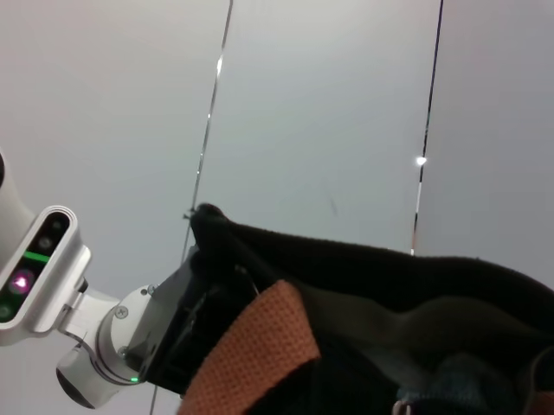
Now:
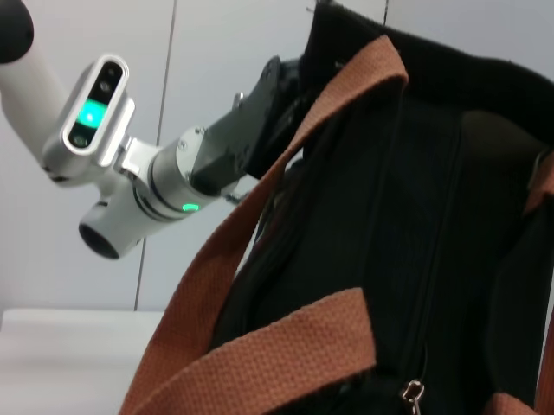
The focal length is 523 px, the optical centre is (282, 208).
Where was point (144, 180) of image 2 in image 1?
[91, 344]
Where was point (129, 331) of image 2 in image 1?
out of view
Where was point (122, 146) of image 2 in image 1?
[68, 304]
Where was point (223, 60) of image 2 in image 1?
[249, 185]
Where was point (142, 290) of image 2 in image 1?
out of view
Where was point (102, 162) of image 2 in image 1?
[41, 329]
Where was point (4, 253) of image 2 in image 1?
[2, 391]
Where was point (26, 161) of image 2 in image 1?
hidden
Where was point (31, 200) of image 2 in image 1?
hidden
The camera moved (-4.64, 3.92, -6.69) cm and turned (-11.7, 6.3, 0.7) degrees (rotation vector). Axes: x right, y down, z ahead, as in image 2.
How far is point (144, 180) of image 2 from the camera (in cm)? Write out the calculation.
Match in image 1: (91, 344)
Lens distortion: small
With the camera's turn undone = (91, 344) rotated by (11.7, -6.3, -0.7) degrees = (31, 241)
Disparity in x = 31 - 144 = -113 px
Pixels from centre = 31 - 282 = -251 px
Depth = (focal length · move right - pixels from centre · move ahead) / disparity = (523 · (-4.64) - (-251) · (-6.69)) / (-113) = (-2426.72 - 1679.19) / (-113) = -4105.91 / (-113) = 36.3 cm
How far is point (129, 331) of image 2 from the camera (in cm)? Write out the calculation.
Match in image 1: out of view, so can't triangulate
Depth ≈ 78.9 cm
